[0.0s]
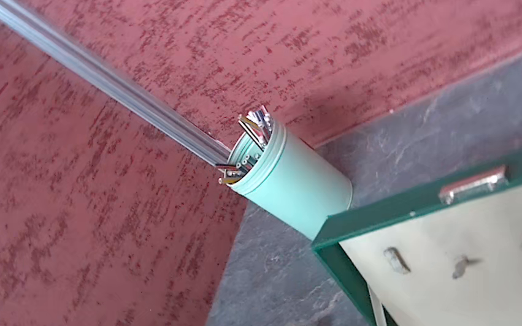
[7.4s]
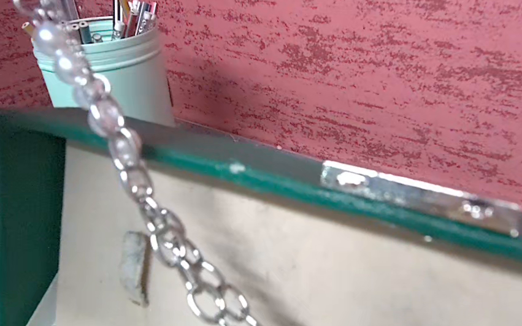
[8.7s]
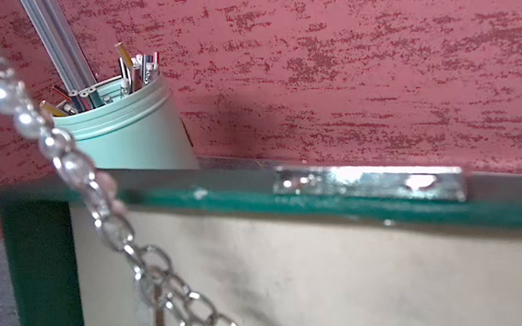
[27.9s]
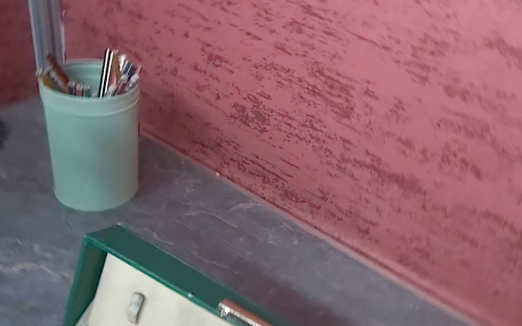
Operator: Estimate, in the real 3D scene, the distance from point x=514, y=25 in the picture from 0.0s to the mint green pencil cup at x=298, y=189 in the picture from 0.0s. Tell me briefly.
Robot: The distance is about 13.3 inches.
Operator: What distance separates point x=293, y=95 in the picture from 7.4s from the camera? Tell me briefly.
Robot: Roughly 20.3 inches from the viewpoint.
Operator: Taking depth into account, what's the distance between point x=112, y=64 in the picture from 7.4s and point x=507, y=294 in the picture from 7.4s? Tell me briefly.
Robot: 14.5 inches or so.
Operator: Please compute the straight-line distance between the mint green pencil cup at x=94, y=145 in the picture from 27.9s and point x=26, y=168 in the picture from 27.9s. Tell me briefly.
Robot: ~6.5 inches
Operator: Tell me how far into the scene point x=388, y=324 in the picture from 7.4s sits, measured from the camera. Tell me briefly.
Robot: I'd estimate 3.4 inches.
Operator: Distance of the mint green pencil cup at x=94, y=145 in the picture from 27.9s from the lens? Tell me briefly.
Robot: It's roughly 21.3 inches from the lens.
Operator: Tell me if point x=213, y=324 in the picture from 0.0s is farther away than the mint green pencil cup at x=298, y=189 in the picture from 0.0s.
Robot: Yes
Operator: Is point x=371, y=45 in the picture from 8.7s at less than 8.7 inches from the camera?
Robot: No
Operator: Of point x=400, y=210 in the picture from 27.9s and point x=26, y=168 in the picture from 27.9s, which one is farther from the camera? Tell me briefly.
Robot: It's point x=26, y=168 in the picture from 27.9s.
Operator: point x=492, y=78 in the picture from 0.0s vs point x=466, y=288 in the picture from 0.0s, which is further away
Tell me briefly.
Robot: Point x=492, y=78 in the picture from 0.0s, I'd say.
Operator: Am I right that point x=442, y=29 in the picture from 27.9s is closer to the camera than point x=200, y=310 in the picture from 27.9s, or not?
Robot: No
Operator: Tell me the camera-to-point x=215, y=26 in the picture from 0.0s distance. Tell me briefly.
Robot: Point x=215, y=26 in the picture from 0.0s sits about 25.2 inches away.
